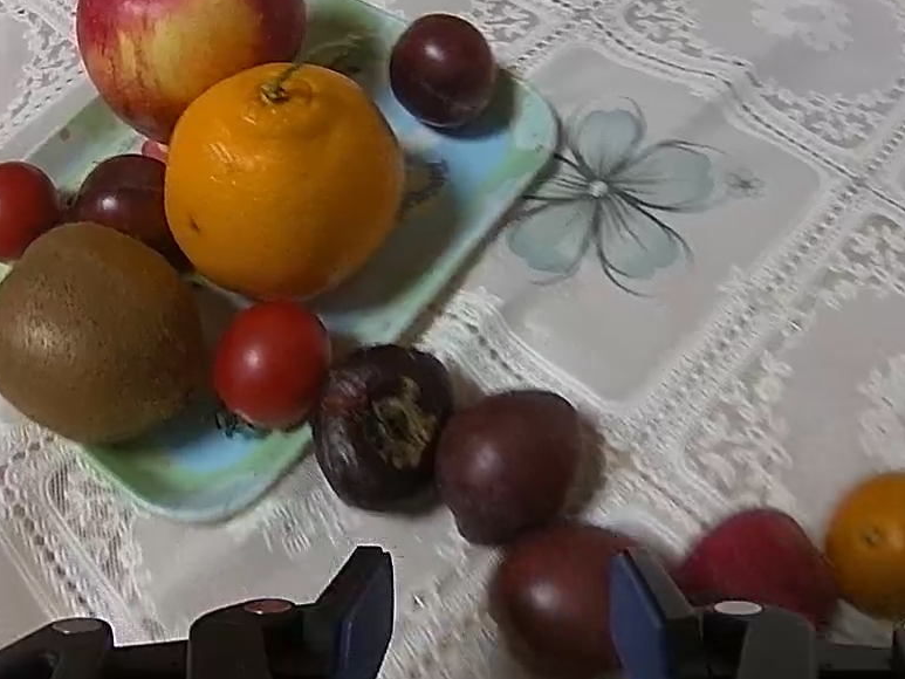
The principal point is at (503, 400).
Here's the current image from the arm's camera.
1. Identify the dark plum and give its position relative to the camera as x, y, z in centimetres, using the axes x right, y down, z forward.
(1.1, 5.2, 19.3)
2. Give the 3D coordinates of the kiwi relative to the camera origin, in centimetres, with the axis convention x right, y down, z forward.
(-10.6, -0.8, 20.3)
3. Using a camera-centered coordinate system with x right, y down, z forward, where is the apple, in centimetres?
(-9.3, -10.3, 22.7)
